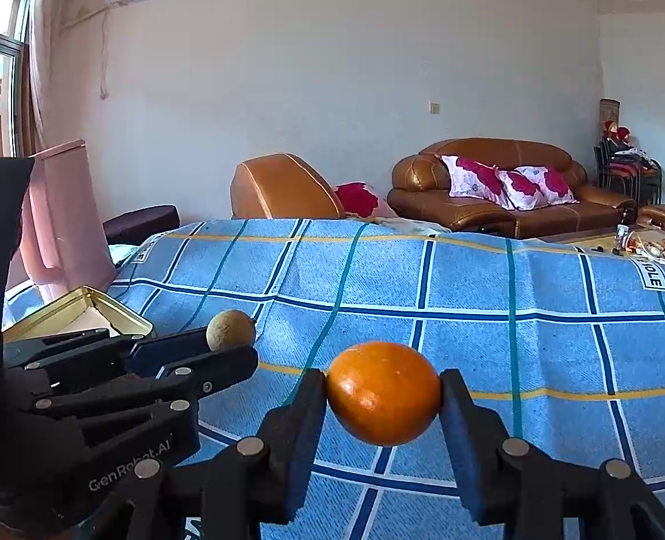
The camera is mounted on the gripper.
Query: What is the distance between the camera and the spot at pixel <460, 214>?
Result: That's 1959 mm.
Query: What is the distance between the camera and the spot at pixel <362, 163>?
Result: That's 2623 mm.
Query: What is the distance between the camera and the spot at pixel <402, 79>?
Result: That's 2458 mm.
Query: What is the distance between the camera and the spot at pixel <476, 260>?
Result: That's 304 mm.
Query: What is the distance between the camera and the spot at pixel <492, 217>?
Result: That's 1971 mm.
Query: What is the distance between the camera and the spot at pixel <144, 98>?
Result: That's 2012 mm.
